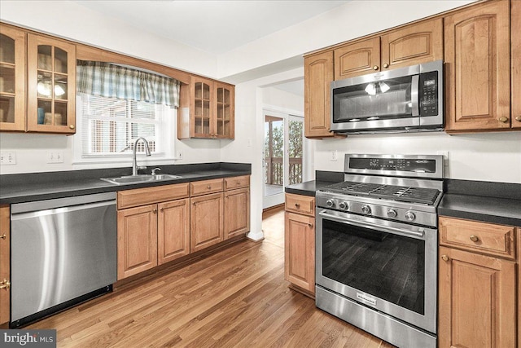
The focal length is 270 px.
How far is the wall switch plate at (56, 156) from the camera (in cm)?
253.9
